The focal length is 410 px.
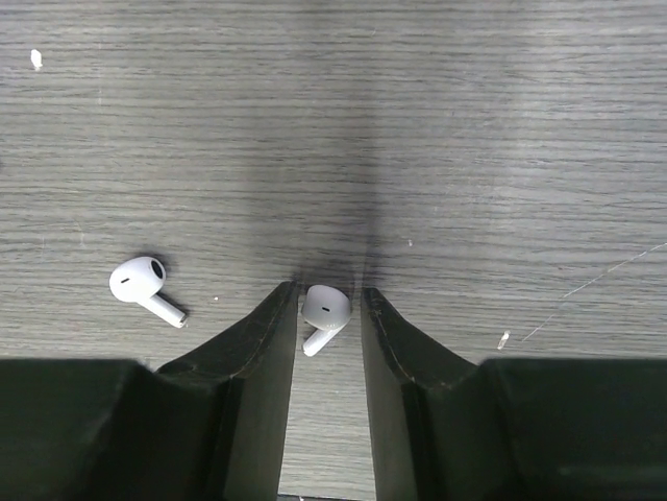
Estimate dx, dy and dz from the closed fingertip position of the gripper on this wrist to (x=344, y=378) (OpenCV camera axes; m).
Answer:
(0.007, 0.034, 0.016)

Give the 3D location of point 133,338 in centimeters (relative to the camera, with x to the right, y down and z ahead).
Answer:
(-8.2, 3.6, 16.5)

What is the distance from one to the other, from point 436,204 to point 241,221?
0.220 feet

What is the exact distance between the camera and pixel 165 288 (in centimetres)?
15.6

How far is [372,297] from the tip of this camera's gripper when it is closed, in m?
0.026

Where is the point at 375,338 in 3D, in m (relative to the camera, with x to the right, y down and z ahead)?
(0.010, 0.021, 0.096)

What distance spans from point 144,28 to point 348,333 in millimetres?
122

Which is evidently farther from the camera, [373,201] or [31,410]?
[373,201]

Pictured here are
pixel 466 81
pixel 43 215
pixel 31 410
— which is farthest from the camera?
pixel 43 215

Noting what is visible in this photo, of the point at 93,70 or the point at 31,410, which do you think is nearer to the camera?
the point at 31,410

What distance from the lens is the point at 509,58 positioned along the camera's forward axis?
118 millimetres

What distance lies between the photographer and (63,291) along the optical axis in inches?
6.26

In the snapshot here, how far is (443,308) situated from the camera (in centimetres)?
15.0

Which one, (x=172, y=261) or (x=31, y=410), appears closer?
(x=31, y=410)

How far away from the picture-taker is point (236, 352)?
0.277 ft

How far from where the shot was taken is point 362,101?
0.125 meters

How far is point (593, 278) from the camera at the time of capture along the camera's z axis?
142mm

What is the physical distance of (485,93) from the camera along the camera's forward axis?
0.399 ft

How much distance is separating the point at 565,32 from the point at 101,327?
7.54 inches

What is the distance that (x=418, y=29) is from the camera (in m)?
0.117

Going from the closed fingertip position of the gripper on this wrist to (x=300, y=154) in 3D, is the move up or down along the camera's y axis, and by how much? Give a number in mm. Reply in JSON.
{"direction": "up", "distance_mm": 49}

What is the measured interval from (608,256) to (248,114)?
12.9 cm

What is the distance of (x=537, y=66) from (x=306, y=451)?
174 mm

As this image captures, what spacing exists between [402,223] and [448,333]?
0.048 meters

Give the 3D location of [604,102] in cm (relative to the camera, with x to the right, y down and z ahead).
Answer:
(8.0, -4.4, 12.0)

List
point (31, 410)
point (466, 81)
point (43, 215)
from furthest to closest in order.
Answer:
point (43, 215) → point (466, 81) → point (31, 410)

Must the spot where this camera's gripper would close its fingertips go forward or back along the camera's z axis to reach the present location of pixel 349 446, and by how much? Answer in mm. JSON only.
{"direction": "forward", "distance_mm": 31}
